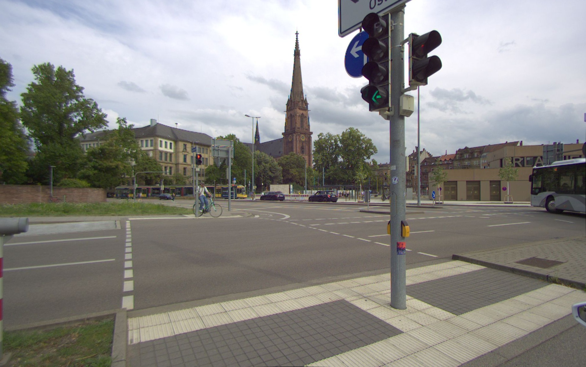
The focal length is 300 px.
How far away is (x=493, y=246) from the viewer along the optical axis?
22.2ft

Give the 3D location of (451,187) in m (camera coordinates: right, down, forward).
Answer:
(23.51, 0.18, 45.10)

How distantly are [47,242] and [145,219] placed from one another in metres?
4.98

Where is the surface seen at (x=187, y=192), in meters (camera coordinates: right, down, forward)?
(-26.44, 1.62, 73.49)

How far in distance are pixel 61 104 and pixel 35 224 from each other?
50757 mm

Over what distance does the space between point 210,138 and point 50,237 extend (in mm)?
15153

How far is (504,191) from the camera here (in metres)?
42.7

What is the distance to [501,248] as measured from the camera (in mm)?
6572

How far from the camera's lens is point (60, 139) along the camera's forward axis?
52.1 m

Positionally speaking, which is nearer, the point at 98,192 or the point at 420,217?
the point at 420,217

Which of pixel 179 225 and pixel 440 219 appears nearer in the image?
pixel 179 225

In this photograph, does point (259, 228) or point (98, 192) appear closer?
point (259, 228)

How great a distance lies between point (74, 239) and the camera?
7419mm

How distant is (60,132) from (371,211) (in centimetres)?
5799

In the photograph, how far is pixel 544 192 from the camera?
19039 mm

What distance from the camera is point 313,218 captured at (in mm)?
13166

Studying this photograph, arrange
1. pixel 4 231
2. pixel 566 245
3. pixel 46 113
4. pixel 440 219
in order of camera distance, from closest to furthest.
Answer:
pixel 566 245, pixel 4 231, pixel 440 219, pixel 46 113

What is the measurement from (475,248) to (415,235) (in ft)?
8.54

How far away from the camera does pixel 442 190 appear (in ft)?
149

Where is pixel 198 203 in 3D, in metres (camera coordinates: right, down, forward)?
(-5.05, 0.89, 15.63)

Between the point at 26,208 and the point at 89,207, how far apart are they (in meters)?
2.63

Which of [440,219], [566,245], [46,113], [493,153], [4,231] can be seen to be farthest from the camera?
[46,113]

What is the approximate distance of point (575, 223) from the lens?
1198cm
